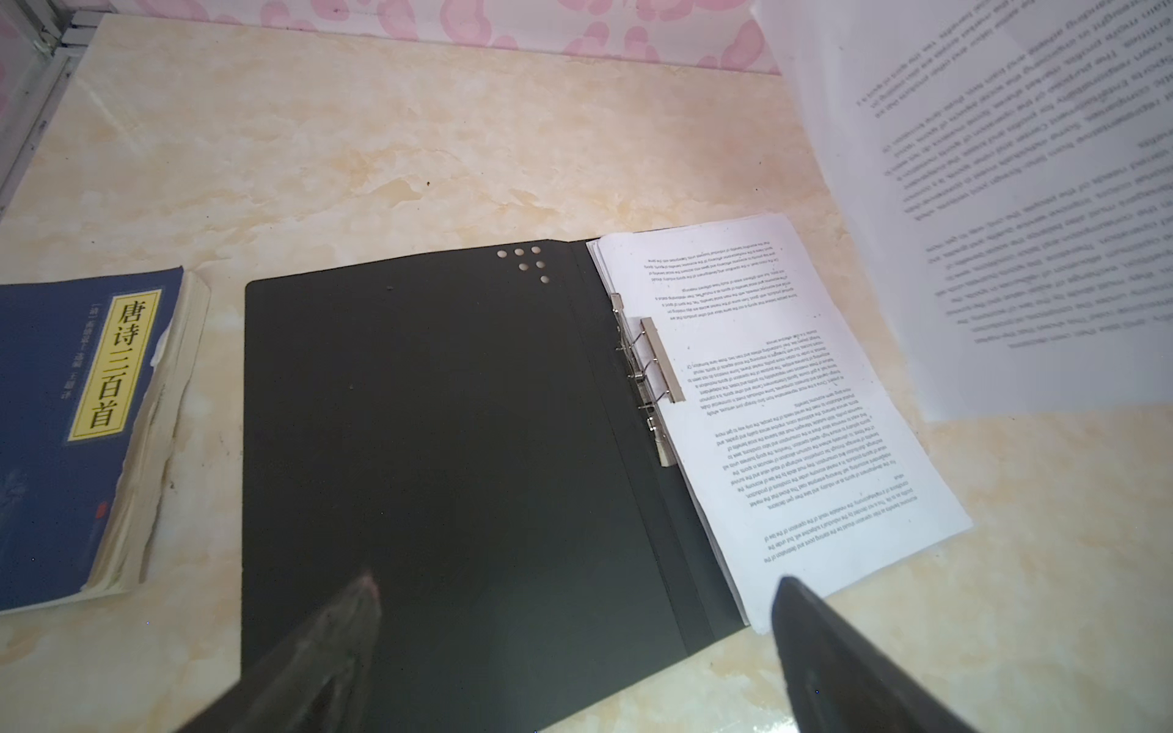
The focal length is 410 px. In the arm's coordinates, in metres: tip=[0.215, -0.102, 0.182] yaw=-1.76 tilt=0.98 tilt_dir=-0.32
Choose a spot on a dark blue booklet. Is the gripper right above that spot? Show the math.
Dark blue booklet: at (99, 339)
Going straight down, the gripper lands at: (514, 605)
Offset right in the image ≈ -0.261 m
Offset up in the image ≈ 0.136 m
Image right, in the arm's axes = (cos(yaw), sin(yaw)) = (cos(-1.76), sin(-1.76)) = (-0.188, -0.982)
Image up, in the arm's axes = (-sin(yaw), cos(yaw)) = (0.982, -0.188)
Move = offset right * image right + offset up * image up = -0.261 * (-0.188, -0.982) + 0.136 * (0.982, -0.188) = (0.183, 0.231) m
New position = tip + move = (0.215, -0.102) + (0.183, 0.231) = (0.398, 0.129) m
Distance to move = sqrt(0.183^2 + 0.231^2) = 0.295 m
Lined up (within 0.02 m)? 0.295 >= 0.02, so no
